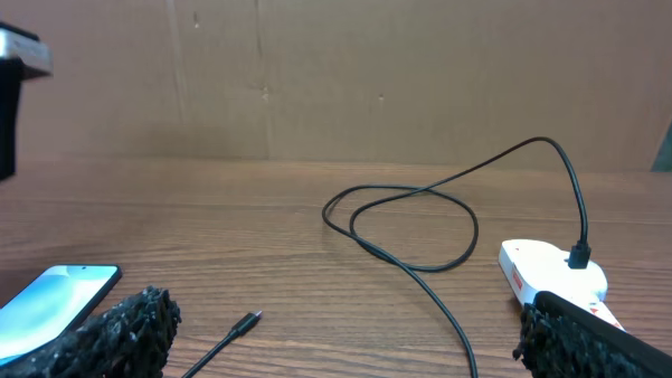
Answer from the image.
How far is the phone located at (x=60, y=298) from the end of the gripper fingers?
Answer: 36.6 cm.
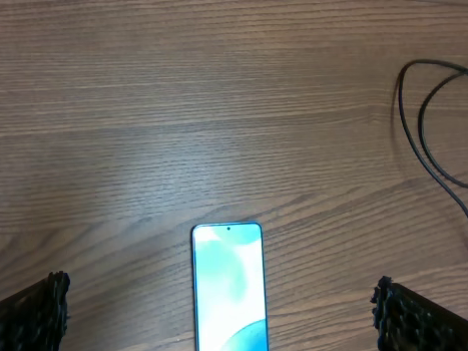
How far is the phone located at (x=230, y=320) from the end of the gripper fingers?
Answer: 25.6 cm.
